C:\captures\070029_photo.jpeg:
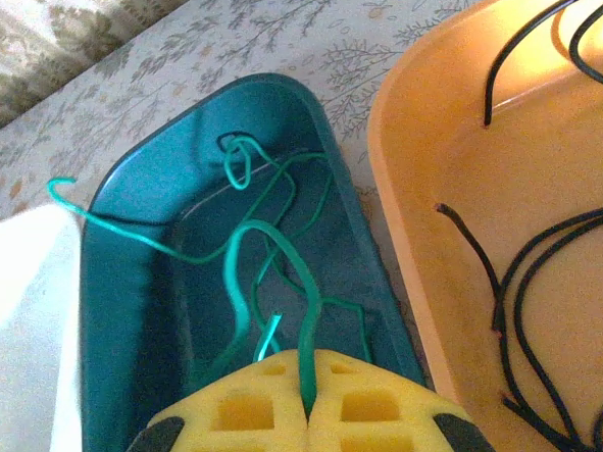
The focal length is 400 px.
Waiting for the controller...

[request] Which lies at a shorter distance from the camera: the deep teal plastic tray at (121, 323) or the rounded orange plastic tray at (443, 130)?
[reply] I'd say the rounded orange plastic tray.
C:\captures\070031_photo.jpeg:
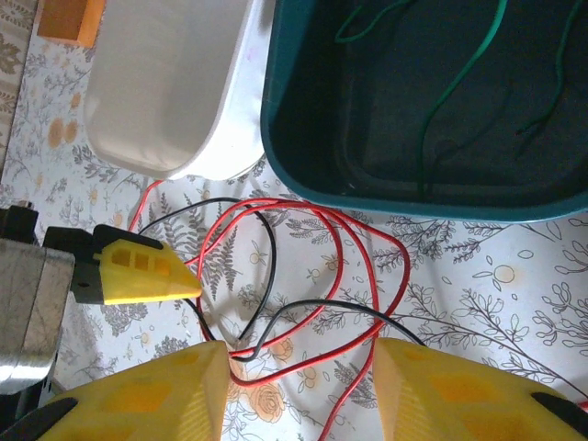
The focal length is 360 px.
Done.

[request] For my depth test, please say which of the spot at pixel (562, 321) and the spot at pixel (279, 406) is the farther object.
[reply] Farther: the spot at pixel (279, 406)
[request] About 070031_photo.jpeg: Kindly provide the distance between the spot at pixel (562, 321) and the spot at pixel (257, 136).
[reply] They're about 7.8 inches apart.
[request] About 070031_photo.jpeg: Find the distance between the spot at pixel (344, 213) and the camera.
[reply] 9.0 inches.
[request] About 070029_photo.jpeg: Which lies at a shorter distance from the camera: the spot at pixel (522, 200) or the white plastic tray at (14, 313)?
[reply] The closer one is the spot at pixel (522, 200).
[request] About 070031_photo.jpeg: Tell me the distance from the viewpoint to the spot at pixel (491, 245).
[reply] Roughly 7.2 inches from the viewpoint.
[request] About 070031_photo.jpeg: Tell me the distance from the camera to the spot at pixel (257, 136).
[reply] Around 9.5 inches.
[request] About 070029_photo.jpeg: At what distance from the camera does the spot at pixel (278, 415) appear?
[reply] Depth: 2.6 inches.
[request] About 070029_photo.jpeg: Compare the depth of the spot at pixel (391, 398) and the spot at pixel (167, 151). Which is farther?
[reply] The spot at pixel (167, 151) is more distant.
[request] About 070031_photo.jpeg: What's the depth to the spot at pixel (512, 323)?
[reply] It's about 6.9 inches away.
